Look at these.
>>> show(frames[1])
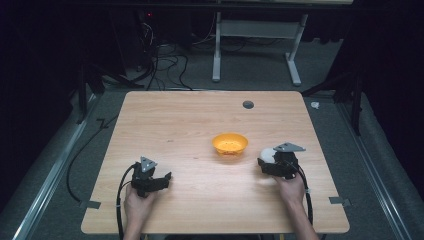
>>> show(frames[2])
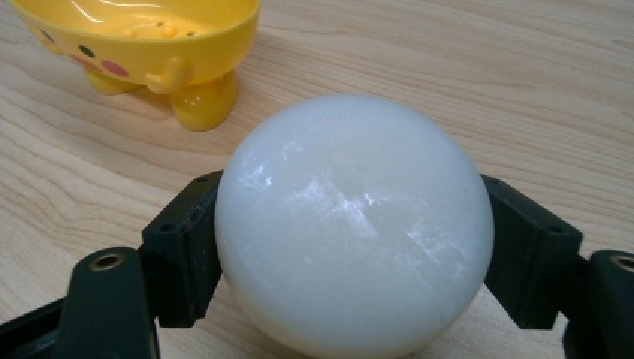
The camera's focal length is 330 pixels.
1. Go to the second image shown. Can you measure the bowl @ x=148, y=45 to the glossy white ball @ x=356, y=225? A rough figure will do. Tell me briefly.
approx 10 centimeters
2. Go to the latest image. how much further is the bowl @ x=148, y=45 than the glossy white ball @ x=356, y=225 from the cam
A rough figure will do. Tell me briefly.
About 5 centimeters.
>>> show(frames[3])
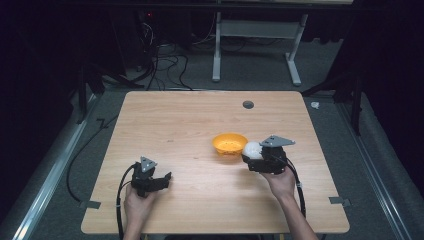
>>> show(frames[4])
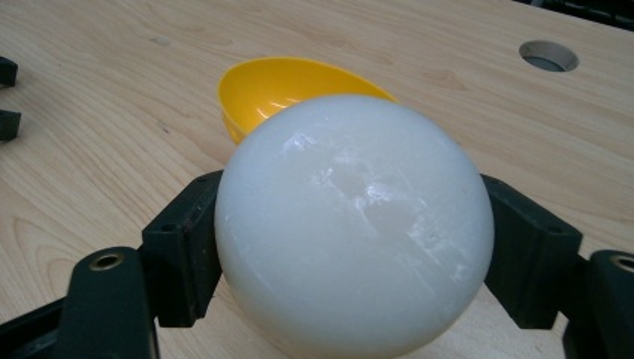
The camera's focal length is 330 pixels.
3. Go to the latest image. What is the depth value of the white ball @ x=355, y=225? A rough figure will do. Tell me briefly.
Depth: 7 centimeters.
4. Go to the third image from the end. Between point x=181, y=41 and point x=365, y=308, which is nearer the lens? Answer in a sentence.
Point x=365, y=308 is closer to the camera.
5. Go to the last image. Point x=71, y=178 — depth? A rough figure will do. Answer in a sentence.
That's 23 centimeters.
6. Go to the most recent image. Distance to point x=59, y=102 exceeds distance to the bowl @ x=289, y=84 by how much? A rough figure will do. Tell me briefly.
by 6 centimeters
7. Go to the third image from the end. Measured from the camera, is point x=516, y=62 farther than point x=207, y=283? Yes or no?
Yes
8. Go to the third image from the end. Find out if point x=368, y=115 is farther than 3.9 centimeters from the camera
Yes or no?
Yes
